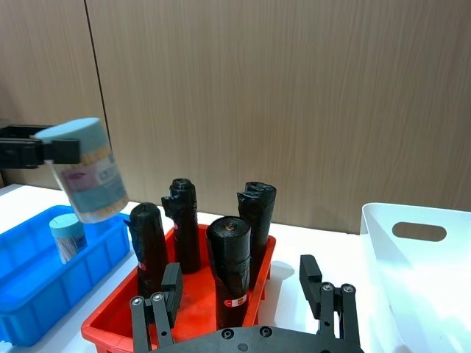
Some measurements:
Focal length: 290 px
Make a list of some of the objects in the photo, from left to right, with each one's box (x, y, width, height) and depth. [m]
blue plastic basket: [0, 206, 130, 140], 0.362 m
red plastic bin: [82, 225, 194, 128], 0.340 m
black plastic bag roll: [124, 203, 45, 96], 0.346 m
black plastic bag roll: [161, 178, 39, 96], 0.443 m
black plastic bag roll: [207, 216, 43, 113], 0.304 m
black plastic bag roll: [237, 182, 40, 106], 0.411 m
white plastic basket: [361, 203, 110, 150], 0.448 m

